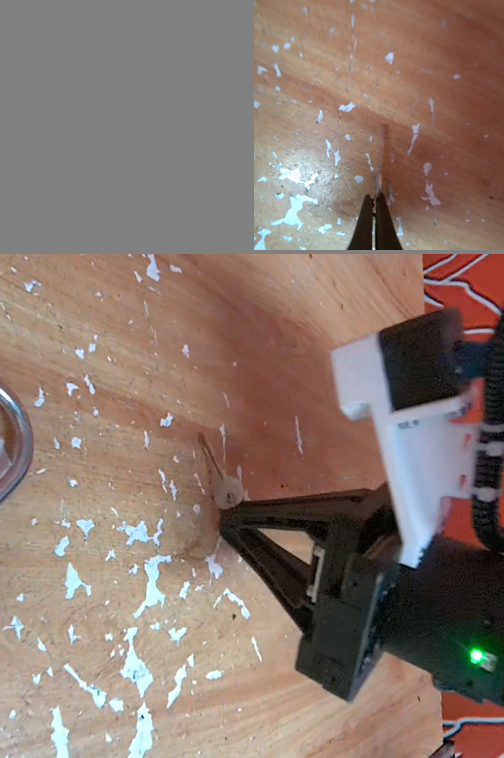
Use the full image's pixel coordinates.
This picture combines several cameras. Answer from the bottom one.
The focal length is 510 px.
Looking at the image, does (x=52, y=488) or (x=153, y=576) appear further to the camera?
(x=153, y=576)

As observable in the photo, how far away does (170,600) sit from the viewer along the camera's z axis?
267 millimetres

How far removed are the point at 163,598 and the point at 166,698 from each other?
0.158 feet

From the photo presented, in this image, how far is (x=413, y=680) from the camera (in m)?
0.600

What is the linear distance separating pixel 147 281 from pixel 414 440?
0.515ft

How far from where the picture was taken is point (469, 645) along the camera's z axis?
0.219 m

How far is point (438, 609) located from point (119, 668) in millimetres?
142

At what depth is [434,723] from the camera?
657 mm

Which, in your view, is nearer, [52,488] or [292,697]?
[52,488]

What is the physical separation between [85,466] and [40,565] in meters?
0.048

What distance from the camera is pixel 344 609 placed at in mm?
219

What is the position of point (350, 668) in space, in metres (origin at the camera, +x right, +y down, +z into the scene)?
(0.040, 0.064, 0.224)

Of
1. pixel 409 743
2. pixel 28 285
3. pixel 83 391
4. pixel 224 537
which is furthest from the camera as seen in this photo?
pixel 409 743

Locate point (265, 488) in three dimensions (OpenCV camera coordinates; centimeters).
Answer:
(0.7, -1.1, 35.7)

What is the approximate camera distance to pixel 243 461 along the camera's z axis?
1.102 feet

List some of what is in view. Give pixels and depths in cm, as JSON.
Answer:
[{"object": "small silver key", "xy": [214, 470], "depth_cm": 30.9}]

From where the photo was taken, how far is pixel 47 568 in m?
0.203

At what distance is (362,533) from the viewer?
0.234 metres
